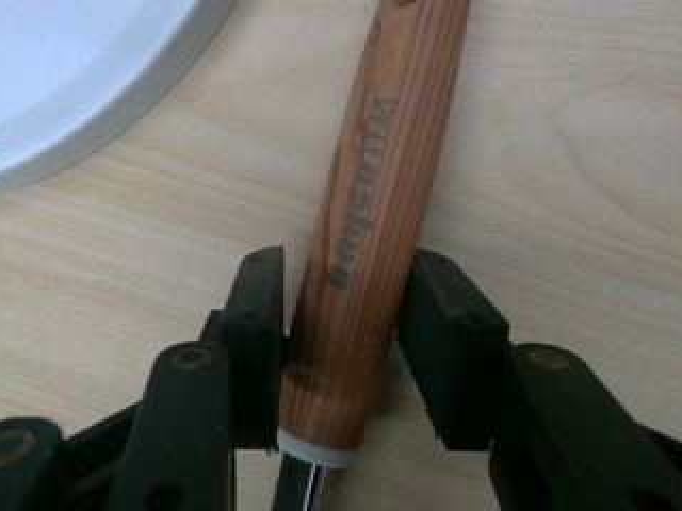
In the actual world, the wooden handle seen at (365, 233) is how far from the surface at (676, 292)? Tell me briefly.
Roughly 2.9 inches in a straight line.

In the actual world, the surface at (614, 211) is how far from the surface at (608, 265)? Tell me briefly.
Roughly 0.5 inches in a straight line.

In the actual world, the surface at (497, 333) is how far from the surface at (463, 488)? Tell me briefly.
Roughly 2.5 inches in a straight line.

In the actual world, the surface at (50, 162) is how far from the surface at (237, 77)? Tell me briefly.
Roughly 2.0 inches in a straight line.

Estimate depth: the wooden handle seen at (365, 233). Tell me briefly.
Roughly 3.5 inches.

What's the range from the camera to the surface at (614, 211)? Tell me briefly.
Somewhere near 4.3 inches.

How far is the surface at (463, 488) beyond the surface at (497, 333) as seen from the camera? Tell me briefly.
My estimate is 1.7 inches.

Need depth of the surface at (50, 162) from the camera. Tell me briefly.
About 4.4 inches from the camera.

